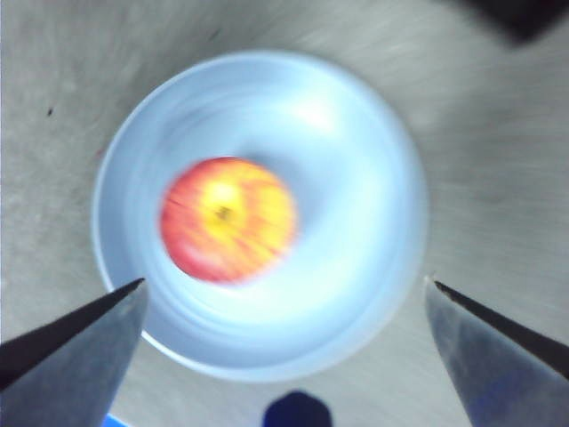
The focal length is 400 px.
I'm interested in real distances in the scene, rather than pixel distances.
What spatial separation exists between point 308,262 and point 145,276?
108 millimetres

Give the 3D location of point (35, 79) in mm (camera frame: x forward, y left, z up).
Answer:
(268, 171, 89)

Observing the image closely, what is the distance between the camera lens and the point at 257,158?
10.67 inches

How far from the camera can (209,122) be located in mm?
271

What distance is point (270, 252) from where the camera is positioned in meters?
0.20

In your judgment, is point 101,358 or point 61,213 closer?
point 101,358

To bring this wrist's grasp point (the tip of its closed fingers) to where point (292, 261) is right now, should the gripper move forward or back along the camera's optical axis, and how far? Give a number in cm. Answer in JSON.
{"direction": "forward", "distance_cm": 13.6}

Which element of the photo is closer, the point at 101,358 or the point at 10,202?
the point at 101,358

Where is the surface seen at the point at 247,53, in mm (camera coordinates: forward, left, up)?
(271, 30, 107)

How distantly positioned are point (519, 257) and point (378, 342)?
11.2 centimetres

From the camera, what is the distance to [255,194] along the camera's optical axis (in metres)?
0.19

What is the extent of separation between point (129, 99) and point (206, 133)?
0.183ft

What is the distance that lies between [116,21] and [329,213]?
0.627ft

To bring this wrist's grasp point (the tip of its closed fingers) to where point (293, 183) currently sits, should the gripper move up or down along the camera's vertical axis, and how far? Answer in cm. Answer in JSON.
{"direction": "up", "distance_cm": 4.5}

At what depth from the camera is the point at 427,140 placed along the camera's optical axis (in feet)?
0.89

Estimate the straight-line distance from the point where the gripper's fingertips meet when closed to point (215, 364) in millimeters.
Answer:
137

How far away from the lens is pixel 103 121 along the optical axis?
0.883 feet

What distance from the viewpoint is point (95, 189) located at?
0.27 metres

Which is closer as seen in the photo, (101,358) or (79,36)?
(101,358)

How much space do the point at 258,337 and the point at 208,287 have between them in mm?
47

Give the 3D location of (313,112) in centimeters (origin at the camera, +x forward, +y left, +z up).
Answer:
(26.9, -1.5, 6.7)

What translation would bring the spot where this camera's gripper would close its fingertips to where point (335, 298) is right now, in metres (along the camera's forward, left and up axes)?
(0.136, -0.030, -0.032)

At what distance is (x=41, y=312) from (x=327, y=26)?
0.27 meters

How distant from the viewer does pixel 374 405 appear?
0.27 metres

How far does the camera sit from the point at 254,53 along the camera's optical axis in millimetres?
271
